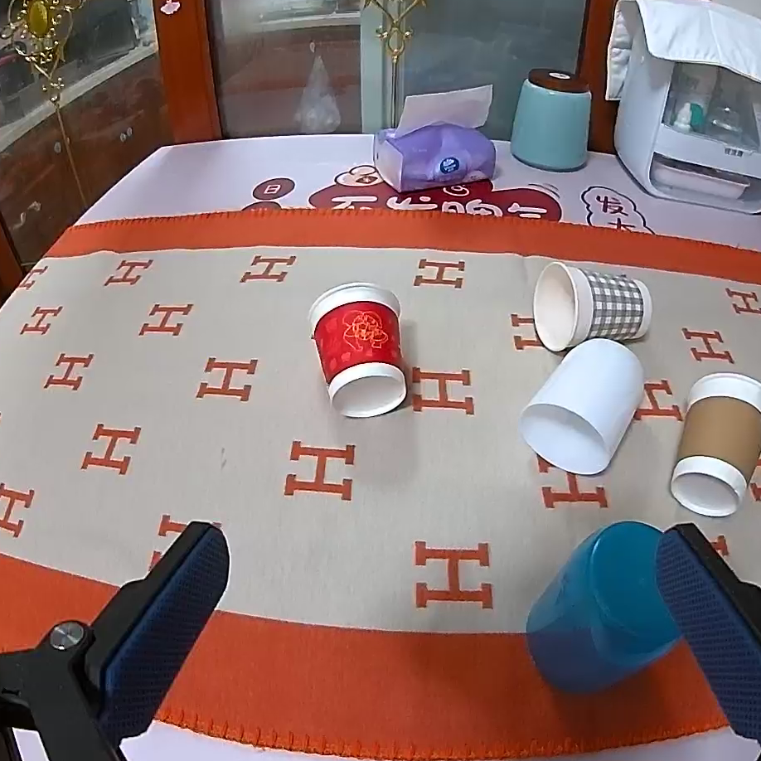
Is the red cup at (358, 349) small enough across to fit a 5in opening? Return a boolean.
True

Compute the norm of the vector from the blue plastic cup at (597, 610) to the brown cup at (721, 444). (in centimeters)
17.4cm

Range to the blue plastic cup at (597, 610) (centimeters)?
19.2cm

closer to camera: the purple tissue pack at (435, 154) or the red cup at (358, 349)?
The red cup

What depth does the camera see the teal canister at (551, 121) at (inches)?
24.8in

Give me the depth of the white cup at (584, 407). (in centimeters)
31.8cm

